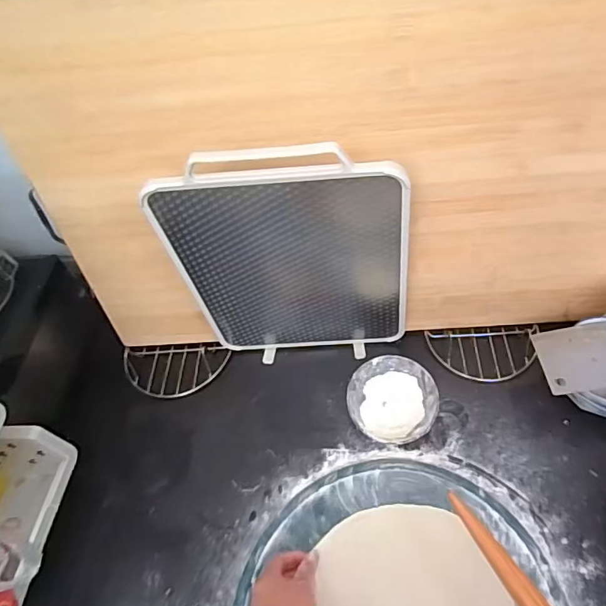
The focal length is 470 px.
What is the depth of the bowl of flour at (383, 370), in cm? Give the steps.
Edge pixels: (345, 399), (439, 399)
Actual size ≈ 13.1 cm
Size in the image = 439 − 345 = 94 px
Distance = focal length × actual size / size in the image = 470 × 13.1 / 94 = 65.5 cm
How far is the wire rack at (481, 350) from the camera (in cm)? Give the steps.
Edge pixels: (424, 338), (539, 329)
Actual size ≈ 17.6 cm
Size in the image = √((539 − 424)² + (338 − 329)²) = 115 px
Distance = focal length × actual size / size in the image = 470 × 17.6 / 115 = 71.9 cm
